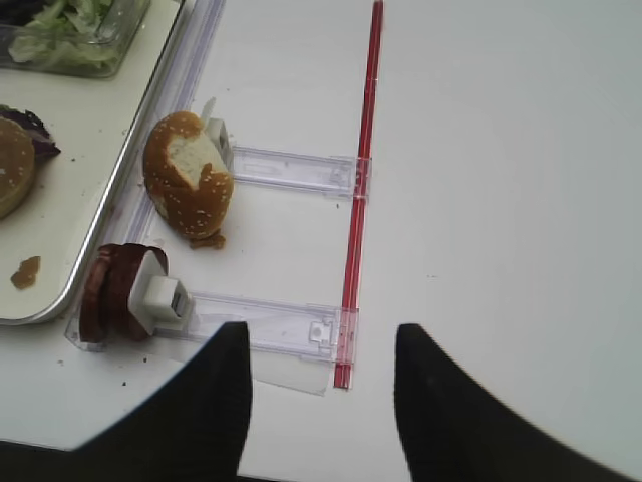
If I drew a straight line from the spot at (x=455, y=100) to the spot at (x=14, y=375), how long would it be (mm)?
408 millimetres.
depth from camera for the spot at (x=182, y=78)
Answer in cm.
45.1 centimetres.
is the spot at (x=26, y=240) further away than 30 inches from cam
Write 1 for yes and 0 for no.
0
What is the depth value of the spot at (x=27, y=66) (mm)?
437 millimetres.
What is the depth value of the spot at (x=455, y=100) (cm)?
45.6 centimetres.
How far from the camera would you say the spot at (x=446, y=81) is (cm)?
46.7 centimetres.
